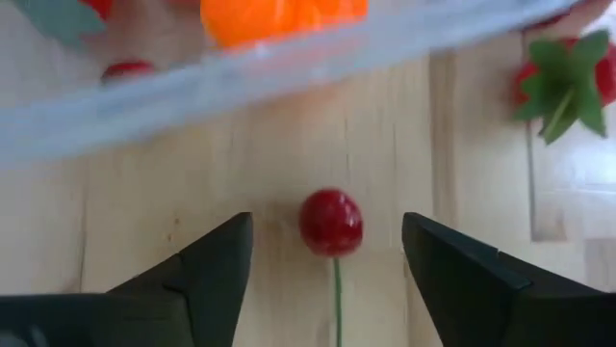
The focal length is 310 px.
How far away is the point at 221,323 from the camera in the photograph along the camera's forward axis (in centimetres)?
7.6

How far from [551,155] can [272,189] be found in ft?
0.396

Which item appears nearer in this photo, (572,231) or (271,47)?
(271,47)

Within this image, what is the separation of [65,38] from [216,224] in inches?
3.40

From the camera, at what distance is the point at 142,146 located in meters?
0.114

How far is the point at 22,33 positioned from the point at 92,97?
33 mm

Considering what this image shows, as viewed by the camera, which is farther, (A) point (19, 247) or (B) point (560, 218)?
(B) point (560, 218)

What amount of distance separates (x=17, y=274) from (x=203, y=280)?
3.59 inches

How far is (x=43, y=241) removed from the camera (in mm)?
109

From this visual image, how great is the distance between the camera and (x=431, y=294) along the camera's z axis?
0.089 meters

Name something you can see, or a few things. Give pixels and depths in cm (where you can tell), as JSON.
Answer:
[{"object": "red cherry", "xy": [331, 222], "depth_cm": 10.3}, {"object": "container wall", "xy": [241, 71]}, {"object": "strawberry", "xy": [568, 78], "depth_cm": 10.4}]

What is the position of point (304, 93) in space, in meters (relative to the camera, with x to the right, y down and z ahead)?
(-0.001, -0.031, 0.123)

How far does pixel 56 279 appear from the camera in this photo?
10.9cm

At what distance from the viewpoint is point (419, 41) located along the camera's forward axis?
0.423 ft

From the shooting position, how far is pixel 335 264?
0.121 m

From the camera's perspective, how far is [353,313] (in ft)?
0.396

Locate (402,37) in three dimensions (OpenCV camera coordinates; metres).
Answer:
(0.040, -0.056, 0.128)

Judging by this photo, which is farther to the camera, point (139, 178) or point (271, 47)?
point (139, 178)
